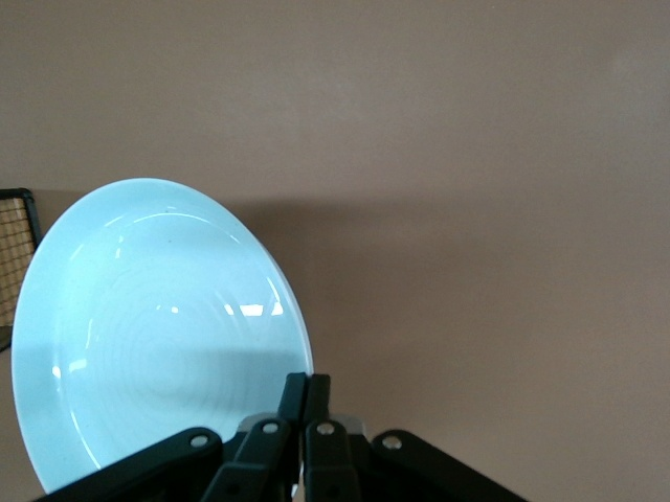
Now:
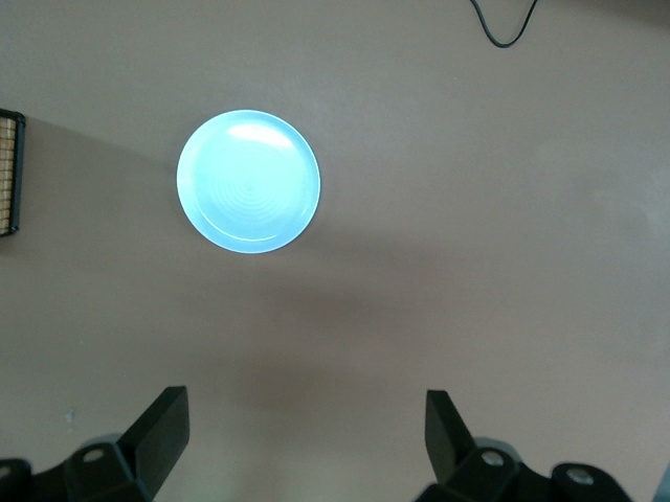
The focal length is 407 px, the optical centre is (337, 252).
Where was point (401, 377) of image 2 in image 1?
[506, 364]
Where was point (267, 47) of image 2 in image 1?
[267, 36]
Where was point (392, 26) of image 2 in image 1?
out of view
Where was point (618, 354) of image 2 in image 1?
out of view
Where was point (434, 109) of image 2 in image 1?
[477, 52]
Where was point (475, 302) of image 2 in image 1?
[573, 261]
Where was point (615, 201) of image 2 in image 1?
out of view
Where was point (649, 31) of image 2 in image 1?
out of view
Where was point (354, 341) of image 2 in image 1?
[445, 338]
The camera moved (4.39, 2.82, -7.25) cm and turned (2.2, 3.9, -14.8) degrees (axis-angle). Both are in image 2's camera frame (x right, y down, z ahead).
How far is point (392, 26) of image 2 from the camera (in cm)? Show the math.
Same point in image 1: out of view, so can't triangulate
Estimated depth ≈ 51.3 cm
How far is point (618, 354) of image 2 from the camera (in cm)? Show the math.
Same point in image 1: out of view, so can't triangulate
Estimated depth ≈ 63.1 cm
